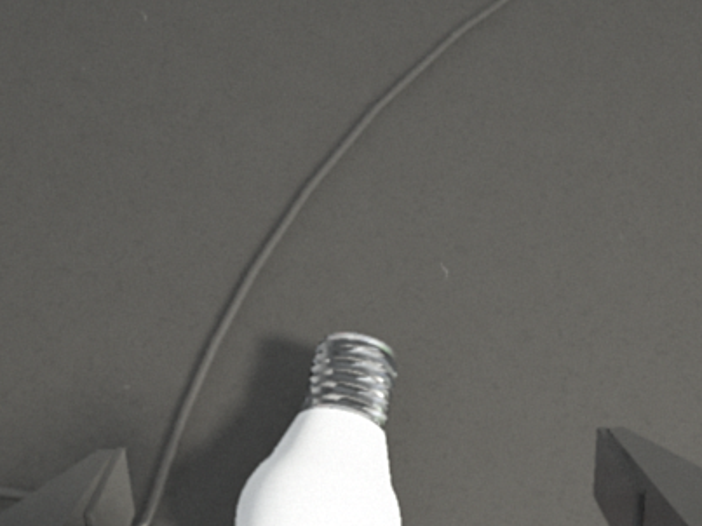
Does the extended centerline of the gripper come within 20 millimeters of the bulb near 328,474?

no

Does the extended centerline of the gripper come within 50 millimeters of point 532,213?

no

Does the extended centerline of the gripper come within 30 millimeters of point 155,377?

no

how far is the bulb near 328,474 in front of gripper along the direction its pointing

69 millimeters

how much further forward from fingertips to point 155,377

132 millimeters

